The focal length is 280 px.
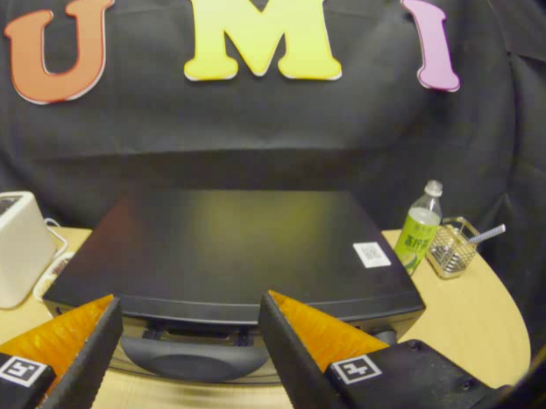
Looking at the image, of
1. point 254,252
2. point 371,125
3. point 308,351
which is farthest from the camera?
point 371,125

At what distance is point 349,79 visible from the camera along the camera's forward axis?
1.920ft

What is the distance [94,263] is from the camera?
0.658 feet

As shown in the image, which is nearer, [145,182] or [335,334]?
[335,334]

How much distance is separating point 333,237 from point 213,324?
0.151 metres

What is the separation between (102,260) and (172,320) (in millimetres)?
96

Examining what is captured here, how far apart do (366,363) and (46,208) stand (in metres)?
0.764

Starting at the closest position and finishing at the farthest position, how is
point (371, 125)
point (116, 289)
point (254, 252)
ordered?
point (116, 289), point (254, 252), point (371, 125)

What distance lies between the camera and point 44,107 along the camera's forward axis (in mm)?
447

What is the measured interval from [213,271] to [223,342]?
0.067m

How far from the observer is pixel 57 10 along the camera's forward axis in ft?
1.150

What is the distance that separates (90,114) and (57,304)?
0.521 m

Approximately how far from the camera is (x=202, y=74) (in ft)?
1.710

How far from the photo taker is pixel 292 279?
0.704ft

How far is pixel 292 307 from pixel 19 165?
0.730m

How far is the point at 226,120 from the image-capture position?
1.875 ft

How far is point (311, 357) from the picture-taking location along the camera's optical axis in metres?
0.090

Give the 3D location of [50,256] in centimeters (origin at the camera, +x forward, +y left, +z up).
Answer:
(39.5, 40.1, -12.1)

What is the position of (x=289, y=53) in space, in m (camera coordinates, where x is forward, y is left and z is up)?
(0.541, -0.061, 0.374)

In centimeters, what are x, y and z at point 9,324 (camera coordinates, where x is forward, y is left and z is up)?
(23.8, 36.3, -22.3)

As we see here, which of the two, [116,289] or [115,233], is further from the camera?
[115,233]

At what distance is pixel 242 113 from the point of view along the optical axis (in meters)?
0.573

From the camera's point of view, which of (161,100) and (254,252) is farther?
(161,100)
